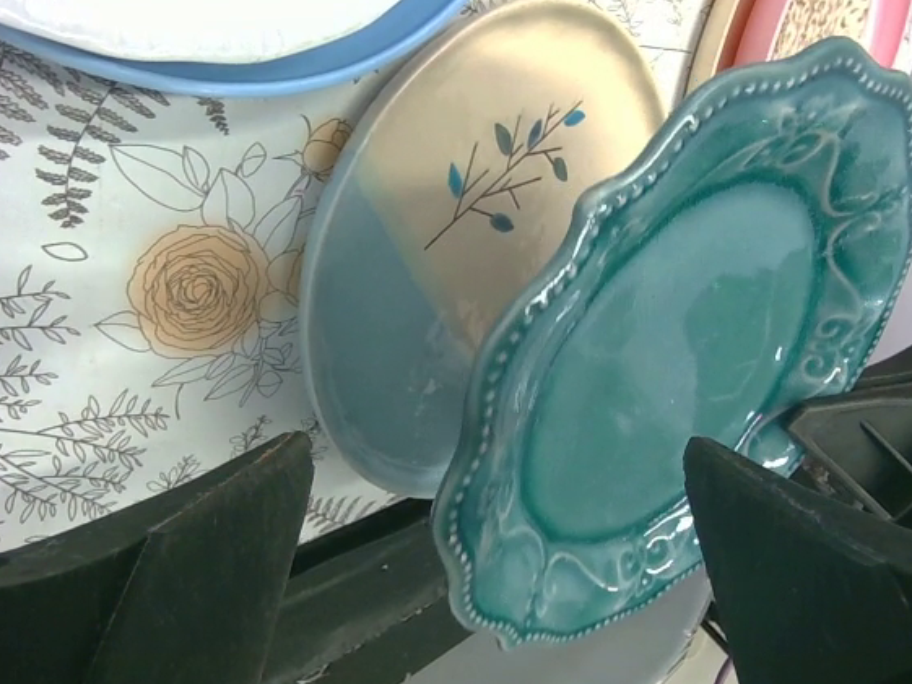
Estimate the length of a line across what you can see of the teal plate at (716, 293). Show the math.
True span ~ 18.0 cm
Opposite edges: (490, 630), (870, 60)
Apparent span = sqrt((870 - 490)**2 + (630 - 60)**2) = 685 px
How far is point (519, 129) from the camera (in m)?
0.235
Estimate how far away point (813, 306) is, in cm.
23.4
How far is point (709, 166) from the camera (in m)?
0.150
